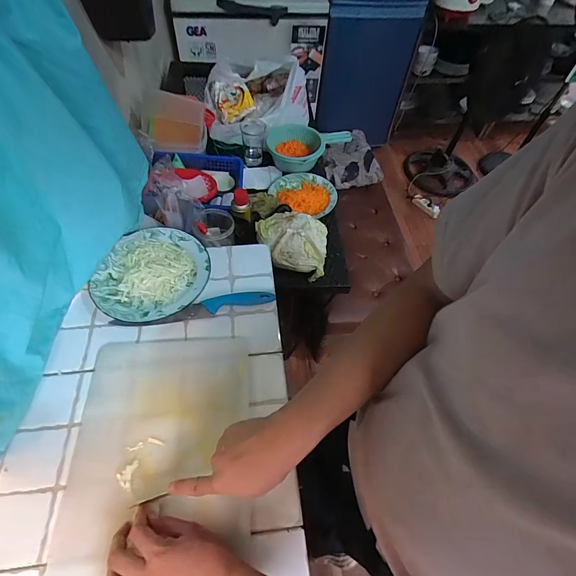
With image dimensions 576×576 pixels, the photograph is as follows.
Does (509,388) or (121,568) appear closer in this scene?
(509,388)

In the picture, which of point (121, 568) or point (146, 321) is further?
point (146, 321)

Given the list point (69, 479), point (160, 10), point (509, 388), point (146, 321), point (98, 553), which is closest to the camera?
point (509, 388)

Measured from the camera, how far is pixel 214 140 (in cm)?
112.2

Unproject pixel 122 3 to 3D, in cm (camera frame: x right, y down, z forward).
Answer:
(-36.2, -62.4, 74.1)

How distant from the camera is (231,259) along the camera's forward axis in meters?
0.69

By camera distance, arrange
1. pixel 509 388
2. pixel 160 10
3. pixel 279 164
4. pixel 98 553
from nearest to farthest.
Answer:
1. pixel 509 388
2. pixel 98 553
3. pixel 279 164
4. pixel 160 10

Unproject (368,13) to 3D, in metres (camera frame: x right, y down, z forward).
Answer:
(0.422, -1.443, 1.775)

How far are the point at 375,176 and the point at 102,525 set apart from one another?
1501 mm

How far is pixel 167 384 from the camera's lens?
21.14 inches

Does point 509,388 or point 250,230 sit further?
point 250,230

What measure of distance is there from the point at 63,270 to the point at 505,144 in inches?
103.36

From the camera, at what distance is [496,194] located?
302 millimetres

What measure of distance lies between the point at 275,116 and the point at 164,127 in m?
0.37

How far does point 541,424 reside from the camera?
19.6cm

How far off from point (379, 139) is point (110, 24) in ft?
7.13

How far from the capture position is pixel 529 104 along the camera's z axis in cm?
222.5

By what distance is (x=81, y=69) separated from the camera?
0.55 metres

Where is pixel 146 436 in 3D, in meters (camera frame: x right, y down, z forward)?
(-0.208, 0.218, 0.496)

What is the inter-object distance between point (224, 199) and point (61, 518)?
75.1 centimetres

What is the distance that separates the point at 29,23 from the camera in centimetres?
47.6

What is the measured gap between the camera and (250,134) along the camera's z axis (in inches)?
42.16

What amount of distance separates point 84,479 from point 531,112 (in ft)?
9.63
